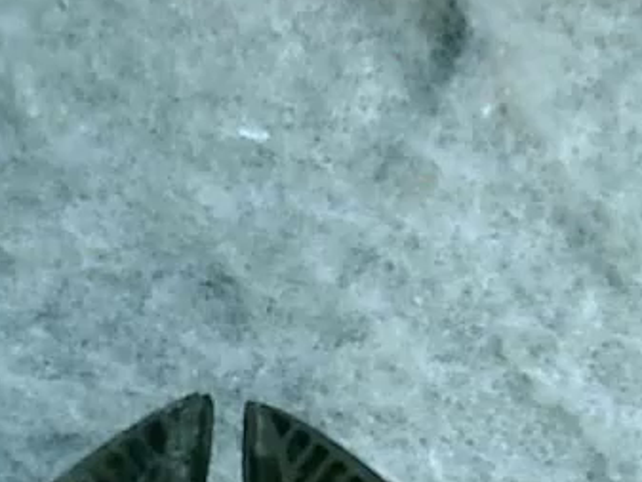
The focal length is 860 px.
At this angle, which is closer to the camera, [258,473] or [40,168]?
[258,473]

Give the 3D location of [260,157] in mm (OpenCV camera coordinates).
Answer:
(-10, -13, 137)

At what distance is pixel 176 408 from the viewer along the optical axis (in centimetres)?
11.8

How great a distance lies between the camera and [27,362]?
126 millimetres

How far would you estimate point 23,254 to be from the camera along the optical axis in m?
0.13

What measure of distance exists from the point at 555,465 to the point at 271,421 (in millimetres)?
52

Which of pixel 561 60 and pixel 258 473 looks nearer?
pixel 258 473

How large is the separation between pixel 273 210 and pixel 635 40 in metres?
0.07

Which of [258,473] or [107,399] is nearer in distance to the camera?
[258,473]

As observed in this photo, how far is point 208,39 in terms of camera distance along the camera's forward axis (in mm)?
138

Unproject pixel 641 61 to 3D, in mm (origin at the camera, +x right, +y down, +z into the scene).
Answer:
(55, -31, 151)

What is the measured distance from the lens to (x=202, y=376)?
131mm

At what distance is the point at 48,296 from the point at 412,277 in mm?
57

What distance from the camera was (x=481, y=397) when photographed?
138 mm

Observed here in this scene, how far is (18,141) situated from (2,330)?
0.094 ft

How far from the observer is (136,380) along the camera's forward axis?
0.13 meters

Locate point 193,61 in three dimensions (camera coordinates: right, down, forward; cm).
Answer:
(-2.0, -2.9, 13.7)

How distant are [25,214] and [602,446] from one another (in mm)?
99

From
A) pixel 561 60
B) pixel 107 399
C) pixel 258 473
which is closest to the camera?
pixel 258 473

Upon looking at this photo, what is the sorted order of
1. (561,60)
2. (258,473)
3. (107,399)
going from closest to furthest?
(258,473)
(107,399)
(561,60)

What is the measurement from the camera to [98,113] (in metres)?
0.13

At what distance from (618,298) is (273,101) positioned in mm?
66

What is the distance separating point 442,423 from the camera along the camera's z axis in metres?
0.14
